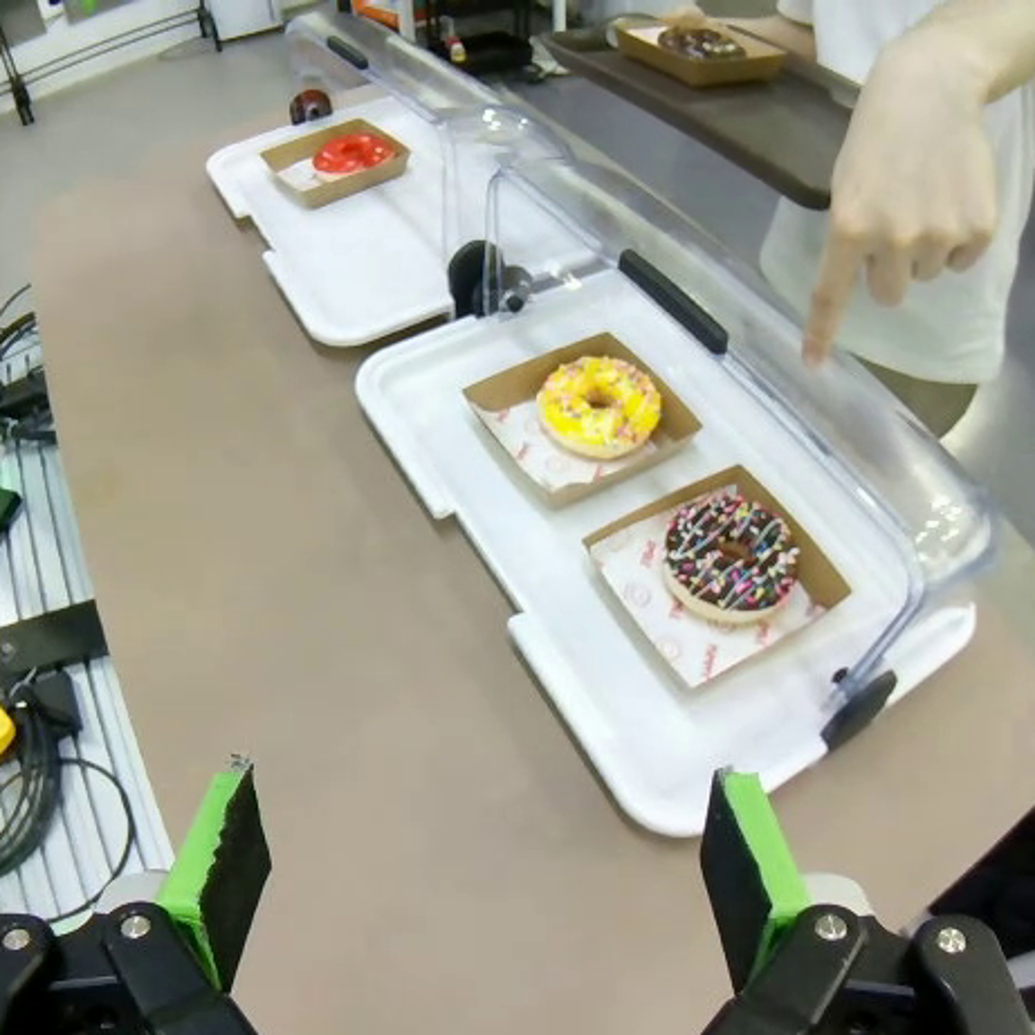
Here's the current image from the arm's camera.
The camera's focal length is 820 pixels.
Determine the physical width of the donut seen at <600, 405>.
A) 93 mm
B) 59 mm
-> A
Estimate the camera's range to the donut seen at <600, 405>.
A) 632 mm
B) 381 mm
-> A
